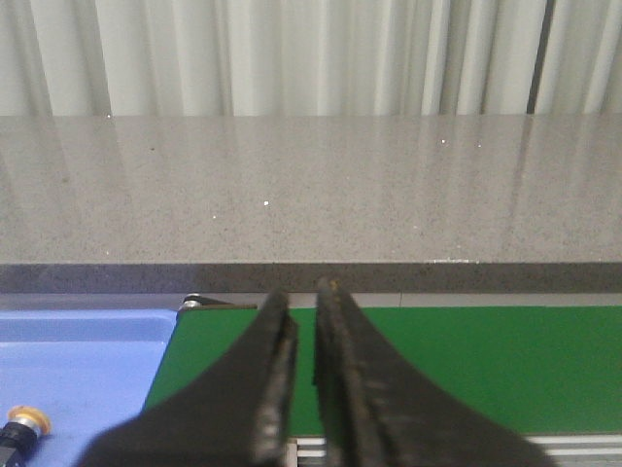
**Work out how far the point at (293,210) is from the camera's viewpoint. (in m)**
0.636 meters

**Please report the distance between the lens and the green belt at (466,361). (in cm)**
41.2 centimeters

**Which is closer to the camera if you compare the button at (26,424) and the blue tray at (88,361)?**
the button

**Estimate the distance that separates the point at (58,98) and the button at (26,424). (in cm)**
88.4 centimeters

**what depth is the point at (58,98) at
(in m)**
1.099 meters

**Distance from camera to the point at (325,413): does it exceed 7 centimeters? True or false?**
true

